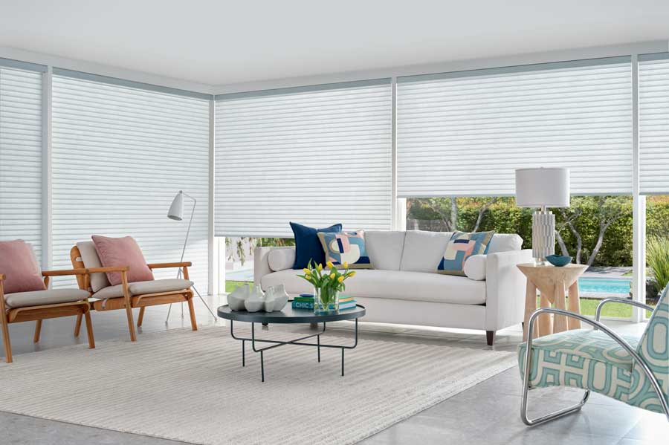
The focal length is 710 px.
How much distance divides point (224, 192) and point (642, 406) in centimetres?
668

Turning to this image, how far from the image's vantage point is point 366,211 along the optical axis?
26.0ft

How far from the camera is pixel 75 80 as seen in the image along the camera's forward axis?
7555mm

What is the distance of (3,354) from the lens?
5195mm

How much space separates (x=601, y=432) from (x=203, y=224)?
6.45 metres

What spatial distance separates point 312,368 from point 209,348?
106 centimetres

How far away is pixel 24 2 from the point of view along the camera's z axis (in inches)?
215

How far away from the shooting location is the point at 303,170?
27.5 ft

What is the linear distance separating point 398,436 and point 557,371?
0.77m

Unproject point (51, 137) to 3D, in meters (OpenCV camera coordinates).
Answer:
(-2.92, -0.87, 7.31)

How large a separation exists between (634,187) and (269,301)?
158 inches

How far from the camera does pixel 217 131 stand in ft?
29.5

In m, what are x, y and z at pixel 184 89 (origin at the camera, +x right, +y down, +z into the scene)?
(-1.83, -1.62, 8.63)

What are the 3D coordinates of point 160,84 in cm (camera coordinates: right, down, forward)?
(-205, -163, 835)

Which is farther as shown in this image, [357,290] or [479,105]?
[479,105]

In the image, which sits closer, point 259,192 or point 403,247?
point 403,247

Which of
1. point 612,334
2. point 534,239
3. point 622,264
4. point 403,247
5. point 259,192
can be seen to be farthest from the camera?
point 622,264

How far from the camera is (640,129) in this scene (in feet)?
21.9

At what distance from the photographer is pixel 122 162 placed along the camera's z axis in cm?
802

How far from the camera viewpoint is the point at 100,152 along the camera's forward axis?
25.6ft

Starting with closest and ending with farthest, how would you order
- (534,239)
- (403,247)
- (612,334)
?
(612,334) < (534,239) < (403,247)

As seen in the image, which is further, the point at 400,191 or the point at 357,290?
the point at 400,191

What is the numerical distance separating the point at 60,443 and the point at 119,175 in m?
5.28
